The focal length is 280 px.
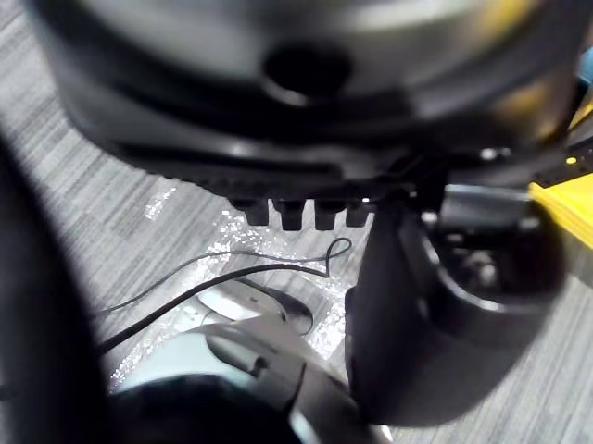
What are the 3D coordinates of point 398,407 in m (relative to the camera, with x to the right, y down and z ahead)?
(0.021, 0.039, 0.064)

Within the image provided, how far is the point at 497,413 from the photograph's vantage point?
23.68 inches

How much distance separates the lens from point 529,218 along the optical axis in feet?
0.16

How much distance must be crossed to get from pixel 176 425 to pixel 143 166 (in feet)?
0.22

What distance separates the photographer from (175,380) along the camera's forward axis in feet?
0.28

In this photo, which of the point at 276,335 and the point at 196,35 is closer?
the point at 196,35

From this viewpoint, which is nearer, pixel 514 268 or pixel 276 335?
pixel 514 268

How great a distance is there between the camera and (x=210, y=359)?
3.70 inches

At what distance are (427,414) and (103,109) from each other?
0.292 feet

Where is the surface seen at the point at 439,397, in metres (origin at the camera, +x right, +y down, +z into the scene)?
(0.027, 0.033, 0.057)

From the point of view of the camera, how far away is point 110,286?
2.016 feet

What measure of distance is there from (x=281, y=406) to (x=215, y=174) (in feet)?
0.23

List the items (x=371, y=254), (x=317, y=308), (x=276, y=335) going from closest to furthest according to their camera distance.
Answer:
(x=371, y=254) → (x=276, y=335) → (x=317, y=308)

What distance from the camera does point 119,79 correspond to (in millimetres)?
45

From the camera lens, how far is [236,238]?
642mm

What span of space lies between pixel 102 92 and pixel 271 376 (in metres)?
0.09

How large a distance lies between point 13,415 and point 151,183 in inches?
23.43

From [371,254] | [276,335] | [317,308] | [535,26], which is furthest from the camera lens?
[317,308]

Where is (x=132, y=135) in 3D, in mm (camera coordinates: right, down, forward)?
(-33, -19, 52)

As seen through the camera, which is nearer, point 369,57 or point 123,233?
point 369,57

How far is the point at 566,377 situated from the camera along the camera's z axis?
0.64 metres

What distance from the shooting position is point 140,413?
3.08 inches

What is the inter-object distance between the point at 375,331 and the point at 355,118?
4.5 cm
